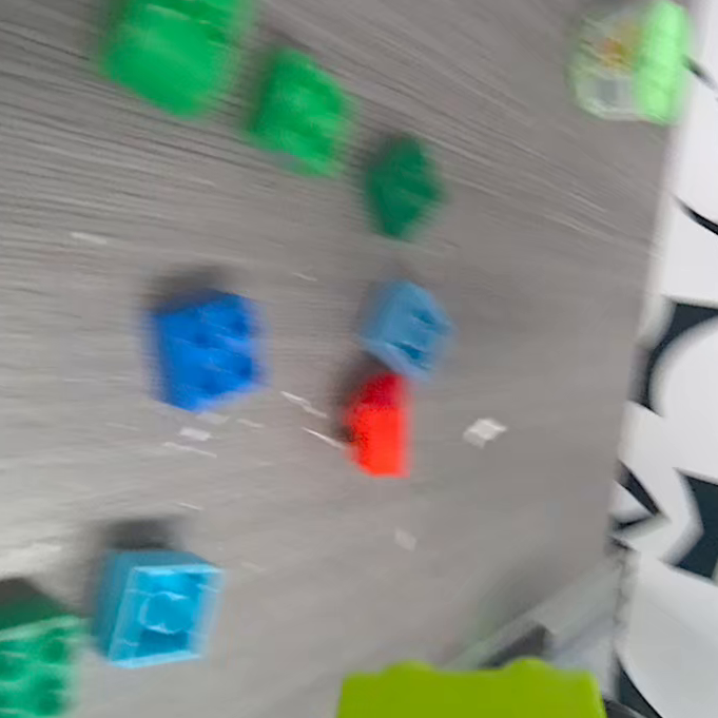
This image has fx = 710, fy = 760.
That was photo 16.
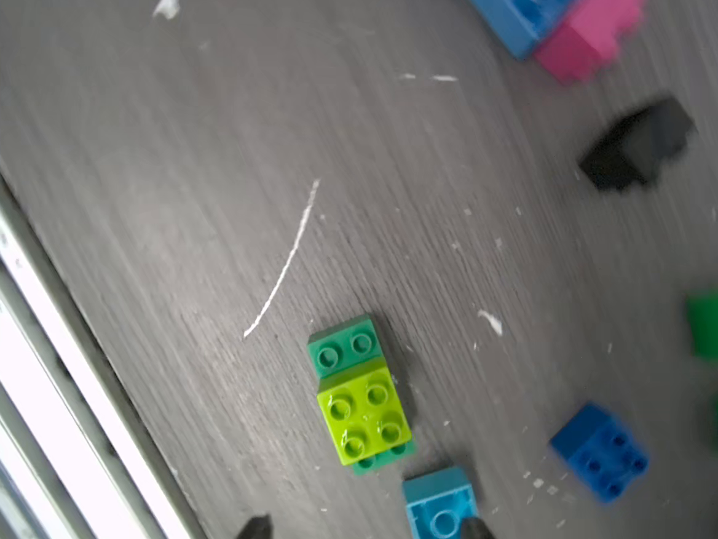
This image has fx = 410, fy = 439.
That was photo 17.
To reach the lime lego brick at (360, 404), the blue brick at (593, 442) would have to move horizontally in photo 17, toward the left.
